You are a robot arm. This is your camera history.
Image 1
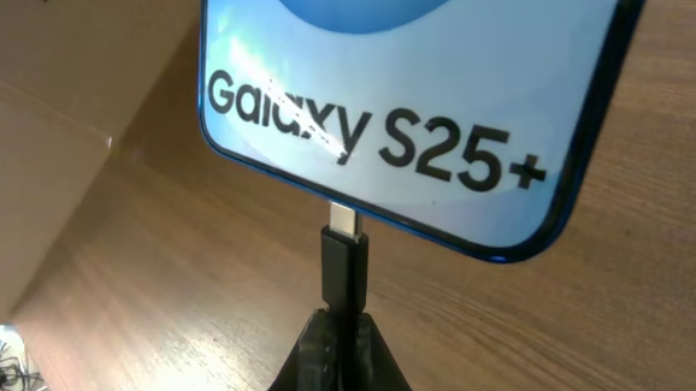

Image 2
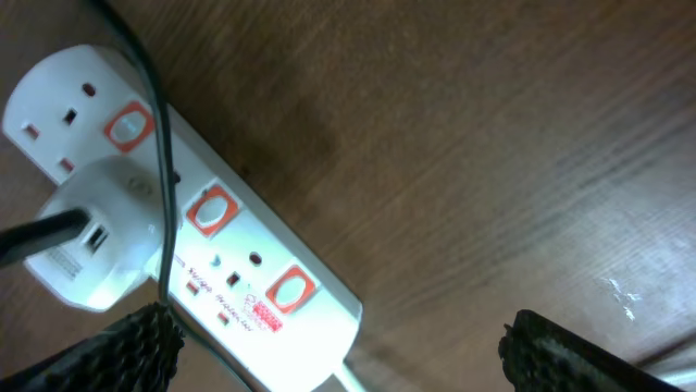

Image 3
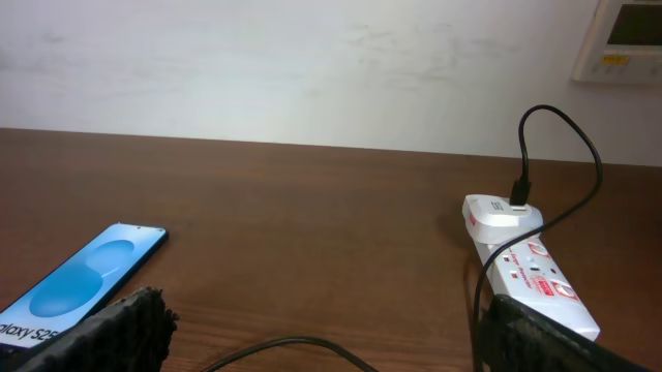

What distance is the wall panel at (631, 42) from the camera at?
About 496 millimetres.
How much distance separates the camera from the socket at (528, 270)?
About 316 millimetres.
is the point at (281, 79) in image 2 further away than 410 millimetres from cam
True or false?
False.
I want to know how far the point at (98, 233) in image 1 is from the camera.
About 707 millimetres.
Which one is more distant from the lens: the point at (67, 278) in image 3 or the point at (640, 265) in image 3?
The point at (640, 265) in image 3.
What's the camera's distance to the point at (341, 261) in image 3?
About 359 millimetres.
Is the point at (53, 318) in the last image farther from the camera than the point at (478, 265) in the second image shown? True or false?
True.
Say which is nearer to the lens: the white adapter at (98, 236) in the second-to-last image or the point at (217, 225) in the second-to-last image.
The white adapter at (98, 236) in the second-to-last image.
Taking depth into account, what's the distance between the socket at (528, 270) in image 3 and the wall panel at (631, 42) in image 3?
About 432 millimetres.
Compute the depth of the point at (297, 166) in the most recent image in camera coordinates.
About 554 millimetres.
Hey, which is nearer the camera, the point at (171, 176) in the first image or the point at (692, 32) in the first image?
The point at (692, 32) in the first image.
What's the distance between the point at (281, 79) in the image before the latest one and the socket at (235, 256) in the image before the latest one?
About 91 millimetres.
